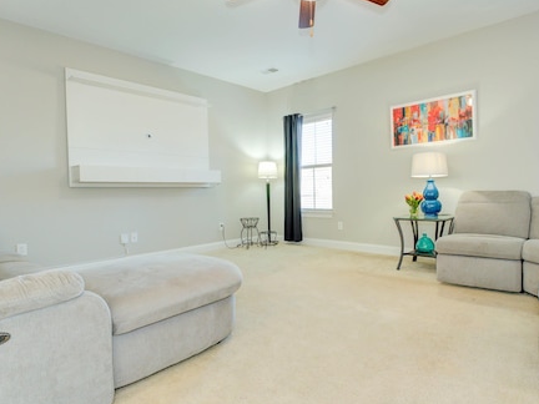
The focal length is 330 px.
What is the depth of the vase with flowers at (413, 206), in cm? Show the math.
Opposite edges: (413, 191), (413, 217)
Real size ≈ 31.6 cm
Size in pixels = 217 − 191 = 26 px
Depth = focal length × real size ÷ size in pixels = 330 × 31.6 ÷ 26 = 401.1 cm
